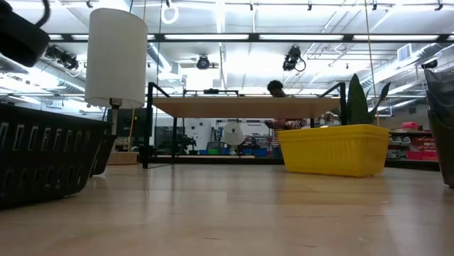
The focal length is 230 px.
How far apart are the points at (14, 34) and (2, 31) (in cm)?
1.2
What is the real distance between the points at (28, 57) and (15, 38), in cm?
2.9
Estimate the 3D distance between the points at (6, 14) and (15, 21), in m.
0.010
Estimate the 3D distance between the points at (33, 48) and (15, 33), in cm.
2.1
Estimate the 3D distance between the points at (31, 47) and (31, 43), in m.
0.005
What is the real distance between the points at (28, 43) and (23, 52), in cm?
2.2
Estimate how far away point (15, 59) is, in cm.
29.3
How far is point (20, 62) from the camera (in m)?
0.295
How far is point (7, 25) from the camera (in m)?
0.257
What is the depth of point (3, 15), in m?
0.255
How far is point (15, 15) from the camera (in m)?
0.267
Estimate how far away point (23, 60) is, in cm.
29.4
